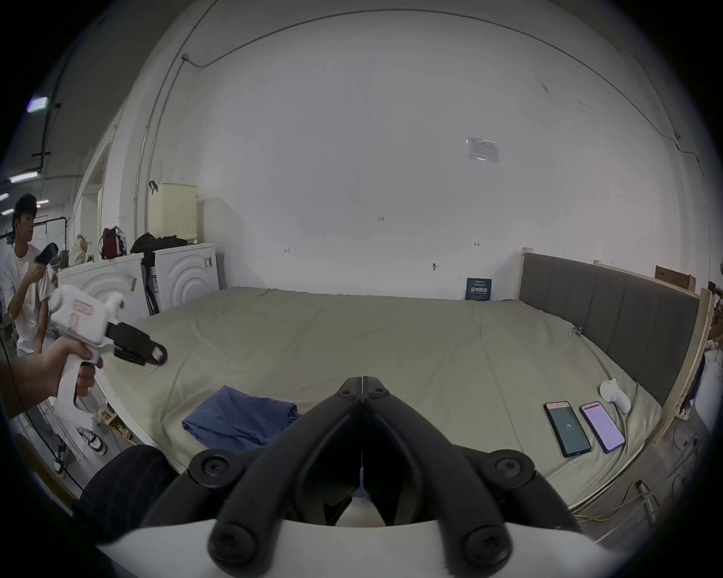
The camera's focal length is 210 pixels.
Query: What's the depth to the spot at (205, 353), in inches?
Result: Close to 21.4 in.
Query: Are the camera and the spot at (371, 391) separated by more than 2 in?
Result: Yep.
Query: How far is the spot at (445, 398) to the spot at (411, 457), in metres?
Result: ~0.446 m
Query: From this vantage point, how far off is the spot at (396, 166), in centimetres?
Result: I'd estimate 117.4 cm.
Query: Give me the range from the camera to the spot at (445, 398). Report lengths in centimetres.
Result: That's 41.5 cm.
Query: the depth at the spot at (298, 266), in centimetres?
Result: The camera is 142.2 cm from the spot at (298, 266).
